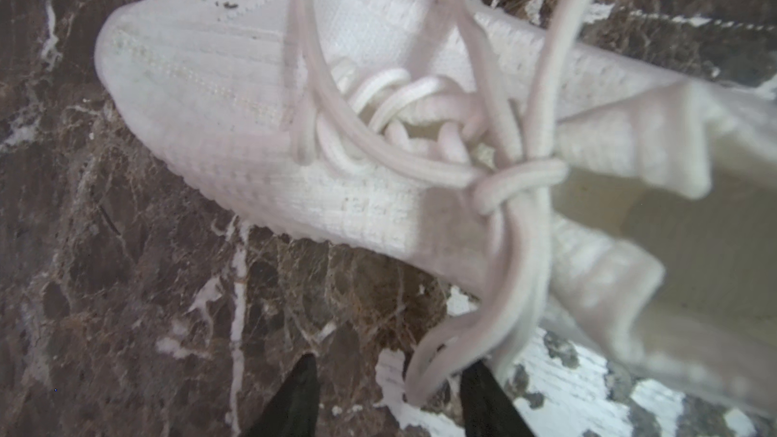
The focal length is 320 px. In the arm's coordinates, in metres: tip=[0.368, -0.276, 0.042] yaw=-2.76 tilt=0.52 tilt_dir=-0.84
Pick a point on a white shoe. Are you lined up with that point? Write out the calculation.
White shoe: pixel (692, 177)
Spot straight below the gripper: (401, 329)
Error right in the image ≈ 0.056 m
Error up in the image ≈ 0.051 m
Image right, in the arm's axes = (cos(yaw), sin(yaw)) = (cos(-2.76), sin(-2.76)) = (-0.928, -0.372)
Image up, in the arm's axes = (-sin(yaw), cos(yaw)) = (0.372, -0.928)
Move = error right × image right + error up × image up = 0.056 × (-0.928, -0.372) + 0.051 × (0.372, -0.928) = (-0.033, -0.068) m
Target = tip + move = (0.368, -0.276) + (-0.033, -0.068) = (0.335, -0.344) m
Length of the move = √((-0.033)² + (-0.068)²) = 0.076 m
Lined up (within 0.02 m)? 0.076 ≥ 0.02, so no
